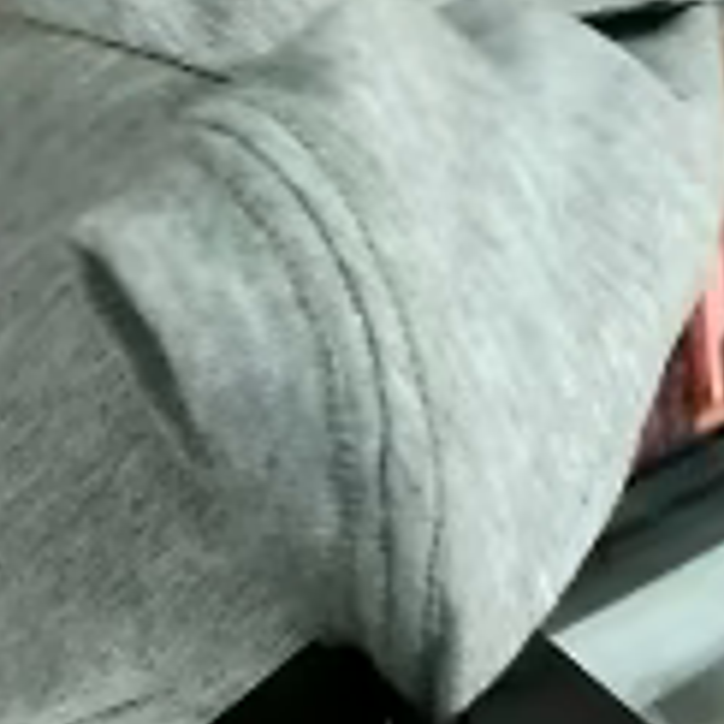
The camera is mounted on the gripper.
1. Can you tell how far the surface at 661,643 is from the camera (centimetres)? Use a full sentence.
The surface at 661,643 is at a depth of 45.9 centimetres.
2. Estimate depth: the surface at 655,697. Give it in centimetres. Use a full sentence.
The surface at 655,697 has a depth from the camera of 46.4 centimetres.
3. Along the viewing direction, how far away is the surface at 673,584 (centimetres)? Use a full sentence.
Seen from the camera, the surface at 673,584 lies at a depth of 45.6 centimetres.
4. How far from the surface at 721,507 is the surface at 661,643 (centimetres)? Use a full sentence.
The estimated distance from the surface at 721,507 to the surface at 661,643 is 5.0 centimetres.
5. Report the depth value at the surface at 721,293. Give it in centimetres. Use a full sentence.
The scene depth at the surface at 721,293 is 44.5 centimetres.
6. Estimate how far from the lens the surface at 721,507 is. Give it in centimetres. Use a full sentence.
Relative to the camera, the surface at 721,507 sits at a depth of 47.0 centimetres.
7. Depth to the surface at 566,632, please. Give it in centimetres. Use a full sentence.
The estimated depth of the surface at 566,632 from the camera is 43.1 centimetres.
